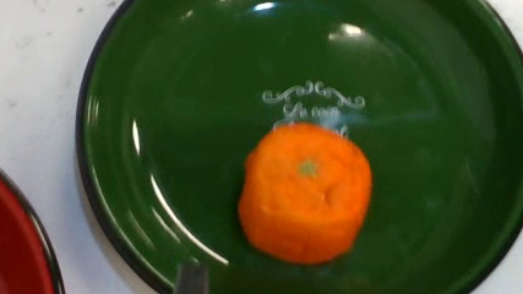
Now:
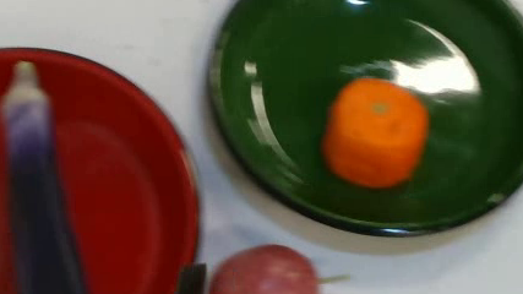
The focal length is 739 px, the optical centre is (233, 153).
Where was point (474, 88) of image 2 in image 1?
[436, 116]
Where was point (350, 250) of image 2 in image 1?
out of view
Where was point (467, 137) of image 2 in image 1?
[429, 185]
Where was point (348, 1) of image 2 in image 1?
[263, 6]
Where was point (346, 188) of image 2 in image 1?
[271, 269]
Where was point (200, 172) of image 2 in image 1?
[74, 260]
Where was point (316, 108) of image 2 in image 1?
[228, 156]
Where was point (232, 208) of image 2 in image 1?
out of view
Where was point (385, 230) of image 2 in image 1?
out of view
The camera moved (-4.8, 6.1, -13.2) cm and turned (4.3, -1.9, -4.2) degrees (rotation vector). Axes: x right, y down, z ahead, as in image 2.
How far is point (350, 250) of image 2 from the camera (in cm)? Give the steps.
Match in image 1: out of view, so can't triangulate
Depth ≈ 46.4 cm
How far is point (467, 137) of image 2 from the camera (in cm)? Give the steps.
Match in image 1: (429, 185)
Lens distortion: small
With the camera's turn undone = (429, 185) rotated by (-4.3, 1.9, 4.2) degrees = (452, 257)
Disparity in y = 257 - 137 = 120 px
Pixels from centre = 257 - 153 = 104 px
Depth = (focal length × move down - pixels from centre × move ahead) / disparity = (739 × 6.1 - 104 × (-13.2)) / 120 = (4507.9 - (-1372.8)) / 120 = 5880.7 / 120 = 49.0 cm
